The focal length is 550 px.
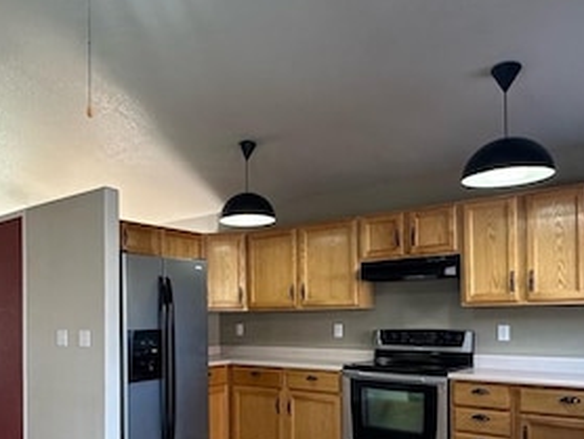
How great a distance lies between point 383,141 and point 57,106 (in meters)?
2.43

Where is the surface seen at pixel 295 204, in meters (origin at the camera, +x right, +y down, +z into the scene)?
(-0.03, -0.10, 5.58)

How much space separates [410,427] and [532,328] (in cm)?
114

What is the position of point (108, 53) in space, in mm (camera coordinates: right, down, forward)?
(-1165, -1009, 3427)

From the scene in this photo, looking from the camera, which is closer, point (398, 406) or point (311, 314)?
point (398, 406)

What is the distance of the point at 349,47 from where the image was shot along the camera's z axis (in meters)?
3.31

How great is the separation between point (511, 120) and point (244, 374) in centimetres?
283

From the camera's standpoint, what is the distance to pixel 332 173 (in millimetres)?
4957

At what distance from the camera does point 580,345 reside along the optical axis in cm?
423

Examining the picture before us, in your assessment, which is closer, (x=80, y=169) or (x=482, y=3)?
(x=482, y=3)

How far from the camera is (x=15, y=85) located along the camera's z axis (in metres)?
3.83

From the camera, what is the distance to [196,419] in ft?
13.8

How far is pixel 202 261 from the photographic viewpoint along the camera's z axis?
14.8ft

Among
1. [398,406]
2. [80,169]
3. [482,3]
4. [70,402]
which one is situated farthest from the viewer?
[80,169]

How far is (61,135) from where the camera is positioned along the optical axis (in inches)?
175

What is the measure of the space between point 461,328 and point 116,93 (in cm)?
319

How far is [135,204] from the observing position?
19.3 ft

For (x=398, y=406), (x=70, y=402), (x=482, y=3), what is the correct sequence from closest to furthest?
(x=482, y=3) < (x=70, y=402) < (x=398, y=406)

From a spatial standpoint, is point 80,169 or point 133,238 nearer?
point 133,238

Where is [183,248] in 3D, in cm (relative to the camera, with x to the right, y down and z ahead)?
(-92, 25, 443)

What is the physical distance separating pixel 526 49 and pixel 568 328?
80.5 inches

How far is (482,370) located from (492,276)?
73 cm

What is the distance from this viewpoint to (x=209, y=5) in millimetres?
2999
